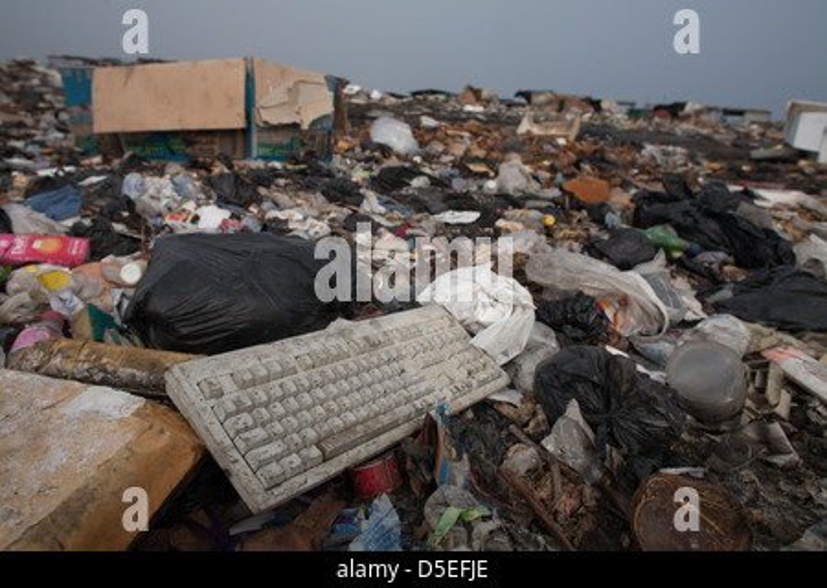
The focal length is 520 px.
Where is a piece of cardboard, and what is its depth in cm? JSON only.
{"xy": [169, 96], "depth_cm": 200.9}
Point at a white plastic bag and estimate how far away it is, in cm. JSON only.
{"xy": [603, 289], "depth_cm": 112.8}
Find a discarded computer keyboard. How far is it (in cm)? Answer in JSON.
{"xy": [328, 397], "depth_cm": 65.3}
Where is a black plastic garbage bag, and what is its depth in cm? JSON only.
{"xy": [226, 293], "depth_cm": 80.7}
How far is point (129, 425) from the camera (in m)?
0.545
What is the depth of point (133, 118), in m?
2.063
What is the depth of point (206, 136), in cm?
212.0
